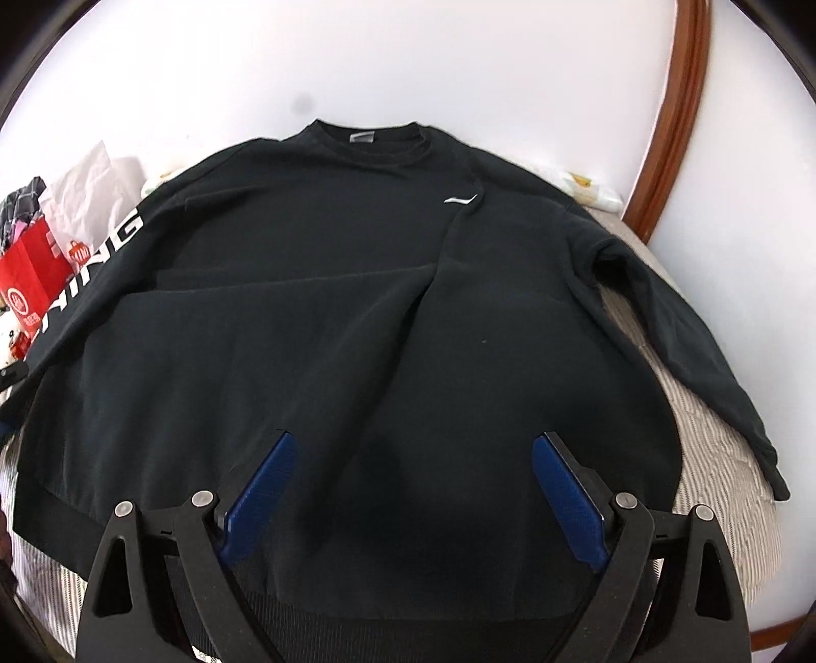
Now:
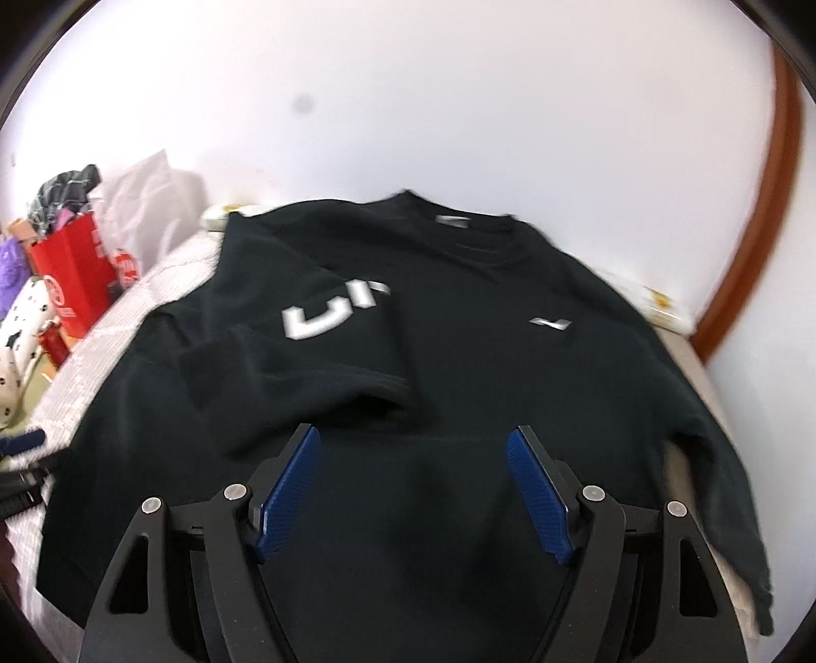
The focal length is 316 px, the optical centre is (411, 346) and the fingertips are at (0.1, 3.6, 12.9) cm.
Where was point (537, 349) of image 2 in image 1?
[452, 225]
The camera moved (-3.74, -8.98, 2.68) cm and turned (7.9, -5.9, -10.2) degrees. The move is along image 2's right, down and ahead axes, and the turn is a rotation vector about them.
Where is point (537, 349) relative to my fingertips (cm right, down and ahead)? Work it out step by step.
Match in image 1: (452, 225)
Lens distortion: too large to triangulate
Depth by eye ≈ 31.7 cm
Right of the camera ≈ 13.4 cm
Down from the camera ≈ 0.3 cm
From the fingertips = (right, down, depth) - fingertips = (13.4, 0.3, 31.7) - (0.1, 3.6, 12.9) = (13.3, -3.3, 18.8) cm
Would the fingertips close on that exact spot? no
